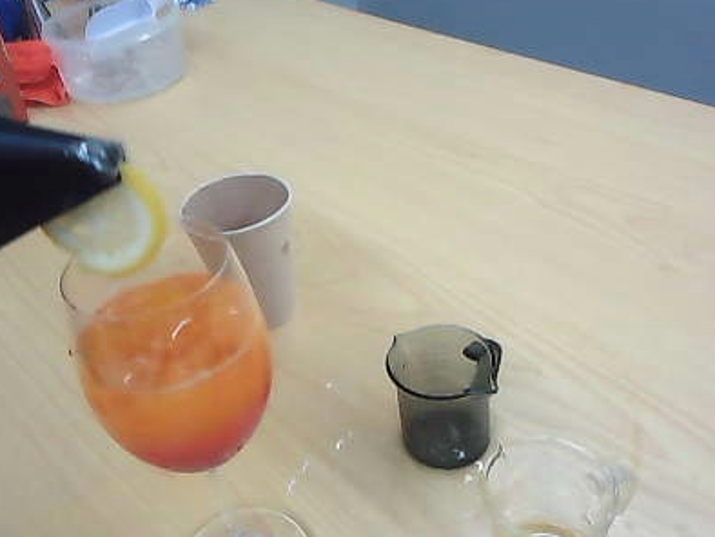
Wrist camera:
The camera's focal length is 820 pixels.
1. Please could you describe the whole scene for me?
Several drink containers stand on a light wood table, including a stemmed glass holding a colourful drink, a plain cup, a dark translucent small jug and a clear vessel at the bottom edge. A dark object reaches in from the left near the glass, and a clear plastic tub sits at the far corner beside something red. There are also a few small wet-looking spots on the table.
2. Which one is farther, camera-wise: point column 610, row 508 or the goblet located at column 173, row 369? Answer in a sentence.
For point column 610, row 508 versus the goblet located at column 173, row 369, the deeper object is point column 610, row 508.
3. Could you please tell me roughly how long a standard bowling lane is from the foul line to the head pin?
About 18 metres (60 feet).
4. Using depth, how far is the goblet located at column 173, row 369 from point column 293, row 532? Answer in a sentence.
The 3D distance between the goblet located at column 173, row 369 and point column 293, row 532 comes to 0.172 meters.
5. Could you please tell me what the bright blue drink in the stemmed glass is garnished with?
The drink is actually orange and red rather than blue, and a lemon slice is on the rim of its glass.
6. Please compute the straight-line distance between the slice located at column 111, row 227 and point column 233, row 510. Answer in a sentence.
distance from the slice located at column 111, row 227 to point column 233, row 510 is roughly 0.214 meters
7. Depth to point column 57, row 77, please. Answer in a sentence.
By my estimate, point column 57, row 77 is 0.931 meters from the camera.
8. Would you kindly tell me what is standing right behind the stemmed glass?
A plain paper-style cup in a pale pinkish-grey colour is standing right behind it.
